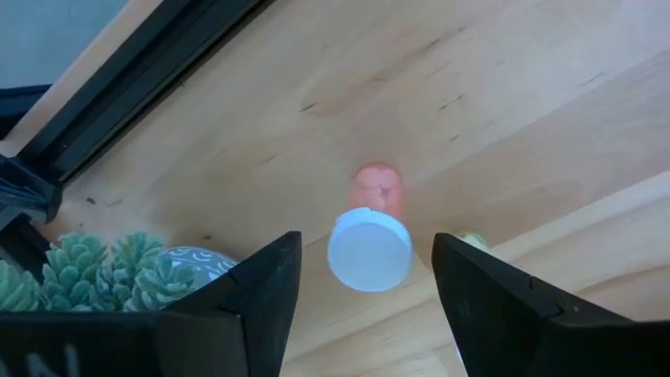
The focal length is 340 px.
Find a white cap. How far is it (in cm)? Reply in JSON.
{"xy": [371, 241], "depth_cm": 10.0}
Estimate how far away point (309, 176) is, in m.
0.16
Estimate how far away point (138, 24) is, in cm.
13.9
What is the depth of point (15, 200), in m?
0.15
